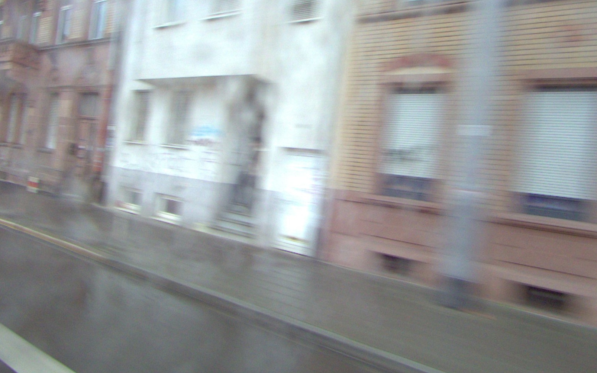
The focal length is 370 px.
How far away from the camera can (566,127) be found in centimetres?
533

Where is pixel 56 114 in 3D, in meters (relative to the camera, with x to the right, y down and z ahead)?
(-8.61, -2.46, 13.29)

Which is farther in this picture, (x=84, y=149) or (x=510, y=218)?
(x=84, y=149)

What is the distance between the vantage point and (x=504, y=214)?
5.53m

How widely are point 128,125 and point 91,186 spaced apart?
2.11 meters

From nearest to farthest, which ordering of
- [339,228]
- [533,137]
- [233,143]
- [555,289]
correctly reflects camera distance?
[555,289] < [533,137] < [339,228] < [233,143]

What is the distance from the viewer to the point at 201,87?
910 cm

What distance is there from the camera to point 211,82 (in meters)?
8.69

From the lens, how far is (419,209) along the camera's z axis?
6154mm

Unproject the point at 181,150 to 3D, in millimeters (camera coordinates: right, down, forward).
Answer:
(-2954, -864, 9340)

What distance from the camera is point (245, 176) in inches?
345

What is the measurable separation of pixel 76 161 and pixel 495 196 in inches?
496

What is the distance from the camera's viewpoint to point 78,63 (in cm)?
1222

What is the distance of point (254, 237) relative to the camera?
788cm

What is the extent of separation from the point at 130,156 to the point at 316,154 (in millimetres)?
5928

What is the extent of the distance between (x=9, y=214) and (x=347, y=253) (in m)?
7.34

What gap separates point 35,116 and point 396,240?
13684mm

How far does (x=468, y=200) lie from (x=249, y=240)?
461 centimetres

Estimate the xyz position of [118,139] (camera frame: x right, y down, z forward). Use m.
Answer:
(-5.22, -1.32, 10.78)

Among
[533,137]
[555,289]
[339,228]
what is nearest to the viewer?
[555,289]

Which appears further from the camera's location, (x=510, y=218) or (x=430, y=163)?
(x=430, y=163)

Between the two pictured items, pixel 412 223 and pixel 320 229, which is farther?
pixel 320 229

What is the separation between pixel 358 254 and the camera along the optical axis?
6662mm
